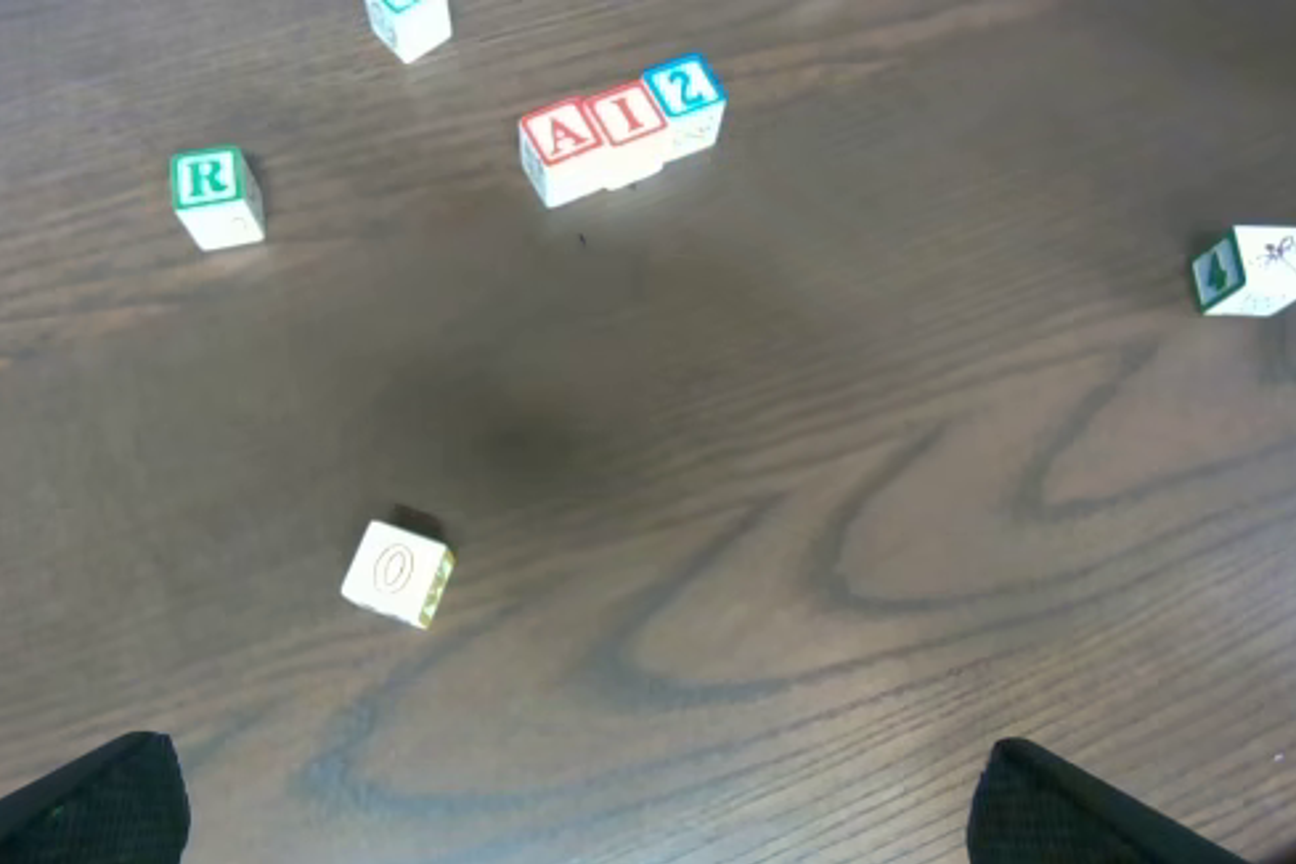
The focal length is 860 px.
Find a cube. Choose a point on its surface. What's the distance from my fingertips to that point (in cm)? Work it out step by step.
Where the fingertips would meet: pixel (564, 782), depth ≈ 9.5 cm
Cube: pixel (1257, 274), depth ≈ 36.2 cm
Ahead = object depth - fingertip depth = 36.2 - 9.5 = 26.7 cm
Right of the fingertips ≈ 29.2 cm
Down from the fingertips ≈ -12.0 cm
Total distance = sqrt(ahead^2 + right^2 + down^2) = sqrt(26.7^2 + 29.2^2 + (-12.0)^2) = 41.3 cm
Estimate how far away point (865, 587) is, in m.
0.349
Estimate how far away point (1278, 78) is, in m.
0.429
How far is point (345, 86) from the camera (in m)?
0.418
